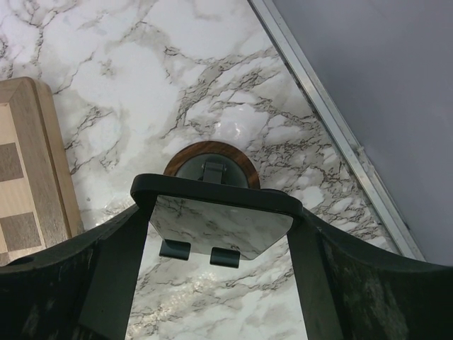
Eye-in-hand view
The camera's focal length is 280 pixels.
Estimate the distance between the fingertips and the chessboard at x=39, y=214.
18.3 cm
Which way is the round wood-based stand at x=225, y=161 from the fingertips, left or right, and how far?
0.4 cm right
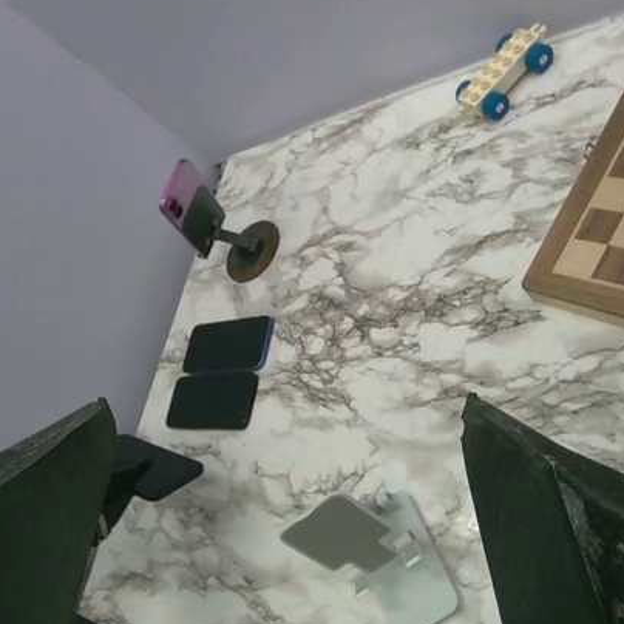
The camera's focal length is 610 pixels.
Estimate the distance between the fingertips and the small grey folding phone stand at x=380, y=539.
34.9 cm
